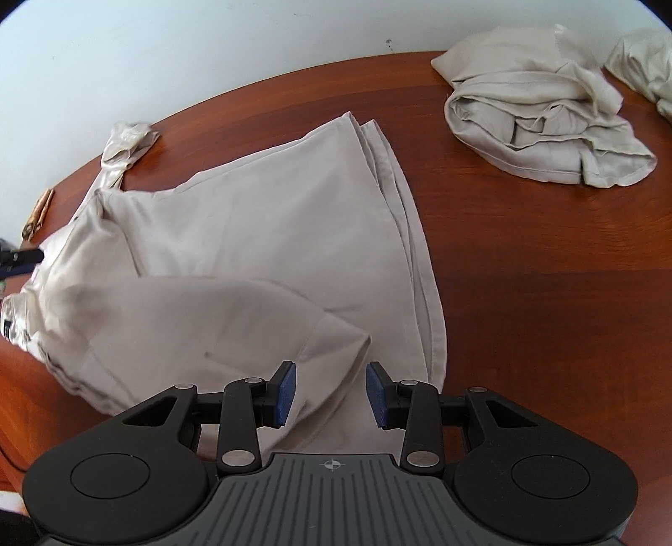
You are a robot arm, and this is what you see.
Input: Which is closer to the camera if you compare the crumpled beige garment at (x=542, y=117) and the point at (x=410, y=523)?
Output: Should be the point at (x=410, y=523).
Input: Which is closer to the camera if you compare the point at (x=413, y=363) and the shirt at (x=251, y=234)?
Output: Should be the point at (x=413, y=363).
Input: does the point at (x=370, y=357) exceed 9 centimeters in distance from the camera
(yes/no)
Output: Yes.
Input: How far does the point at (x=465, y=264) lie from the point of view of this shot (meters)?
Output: Estimated at 0.202 meters.
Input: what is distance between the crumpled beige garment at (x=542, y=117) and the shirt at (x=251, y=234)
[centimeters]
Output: Best guess: 26.9 centimeters.
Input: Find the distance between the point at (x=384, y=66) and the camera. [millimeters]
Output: It's 318 millimeters away.
